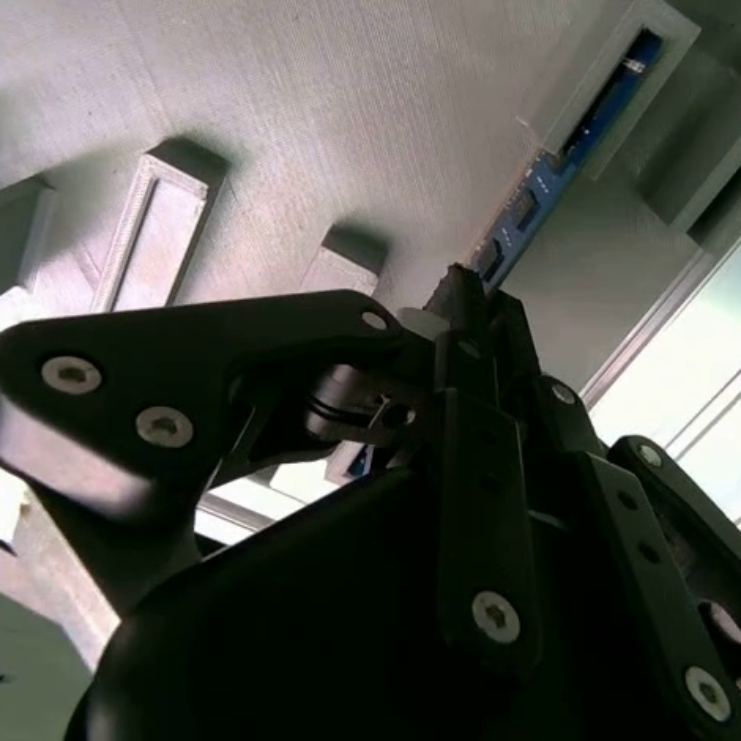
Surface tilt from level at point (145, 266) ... 0°
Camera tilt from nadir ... 34°
